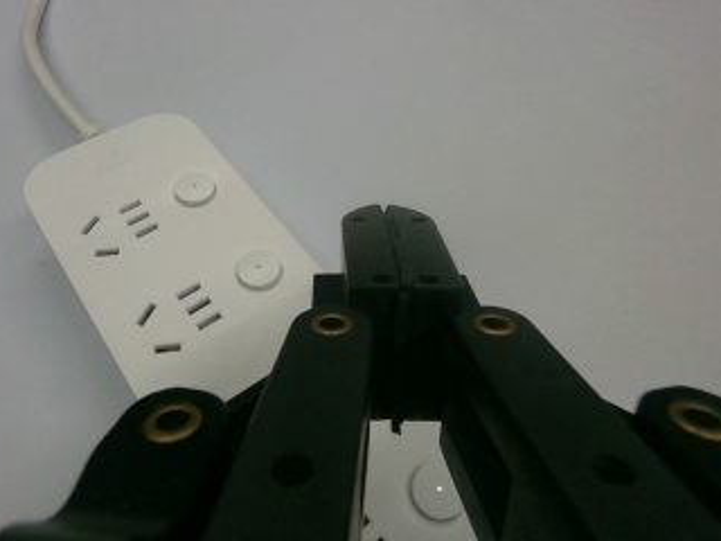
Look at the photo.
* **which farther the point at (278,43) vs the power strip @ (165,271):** the point at (278,43)
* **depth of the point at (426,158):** 235 mm
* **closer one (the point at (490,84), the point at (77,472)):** the point at (77,472)
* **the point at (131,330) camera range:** 146 mm
